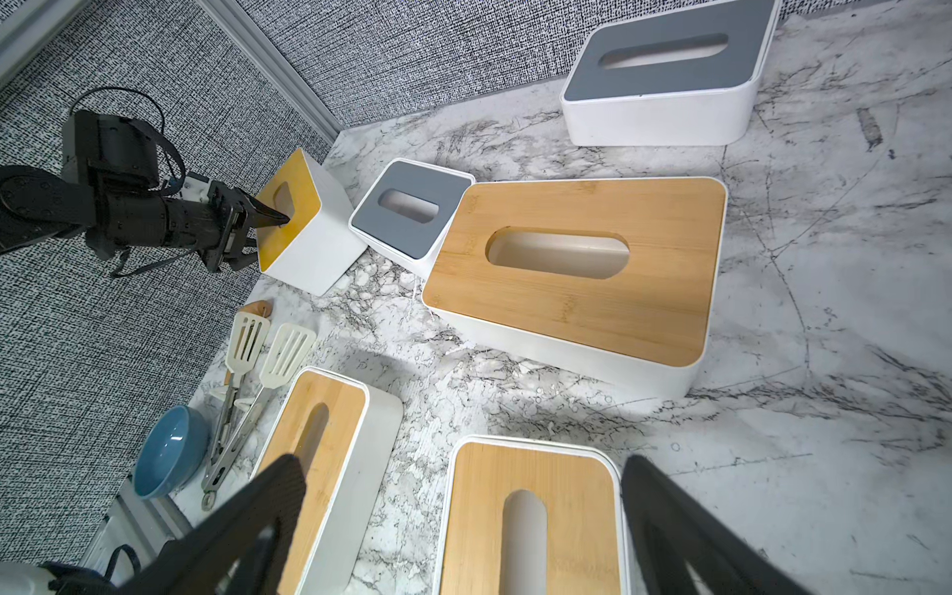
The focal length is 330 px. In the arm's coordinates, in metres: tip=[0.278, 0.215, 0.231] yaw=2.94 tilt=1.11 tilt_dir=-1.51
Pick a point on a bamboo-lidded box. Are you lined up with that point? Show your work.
Bamboo-lidded box: at (629, 273)
Spot straight below the gripper: (580, 505)
Error right in the picture ~ 0.064 m
Error up in the picture ~ 0.122 m
Picture right, in the arm's axes = (cos(yaw), sin(yaw)) = (cos(2.94), sin(2.94)) = (-0.980, 0.200)
Picture up, in the arm's axes = (-sin(yaw), cos(yaw)) = (-0.200, -0.980)
Move = error right * picture right + error up * picture up = 0.064 * (-0.980, 0.200) + 0.122 * (-0.200, -0.980) = (-0.087, -0.107) m
New position = tip + move = (0.278, 0.215) + (-0.087, -0.107) = (0.191, 0.108) m
Length of the move = sqrt((-0.087)**2 + (-0.107)**2) = 0.138 m
Lined up (within 0.02 m)? 0.138 >= 0.02, so no
